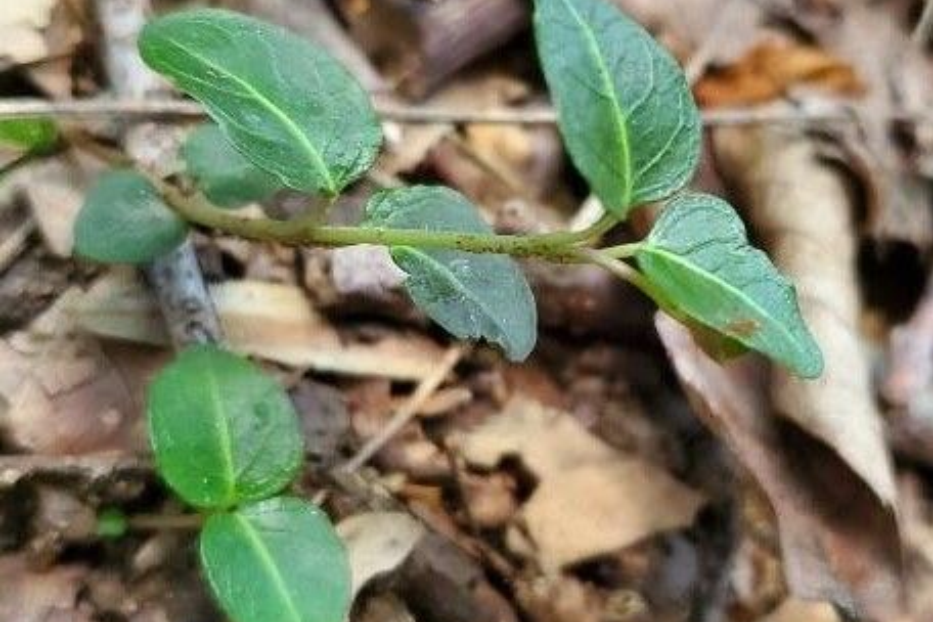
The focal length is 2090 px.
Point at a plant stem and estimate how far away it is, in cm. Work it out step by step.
Location: (381, 234)
Edges: (164, 197), (594, 238)
Span in the image = √((594 - 164)² + (238 - 197)²) = 432 px
Actual span ≈ 3.1 cm
Depth = focal length × actual span / span in the image = 2090 × 3.1 / 432 = 15.0 cm
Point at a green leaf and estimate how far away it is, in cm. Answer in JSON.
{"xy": [614, 97], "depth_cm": 14.9}
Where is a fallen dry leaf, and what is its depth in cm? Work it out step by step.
Location: (823, 291)
Edges: (766, 127), (880, 500)
Span in the image = √((880 - 766)² + (500 - 127)²) = 390 px
Actual span ≈ 3.5 cm
Depth = focal length × actual span / span in the image = 2090 × 3.5 / 390 = 18.8 cm
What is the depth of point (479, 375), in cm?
17.9
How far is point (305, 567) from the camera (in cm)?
15.0
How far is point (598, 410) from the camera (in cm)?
18.1
